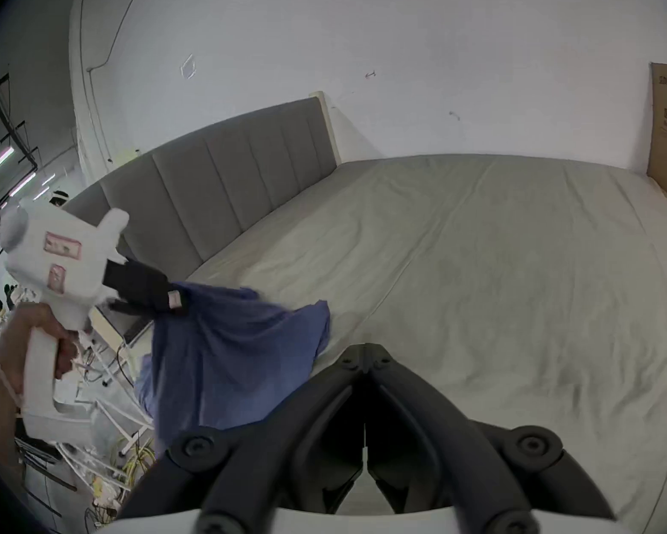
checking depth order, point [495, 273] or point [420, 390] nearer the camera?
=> point [420, 390]
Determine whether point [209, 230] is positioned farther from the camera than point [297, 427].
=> yes
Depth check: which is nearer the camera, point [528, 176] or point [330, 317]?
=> point [330, 317]
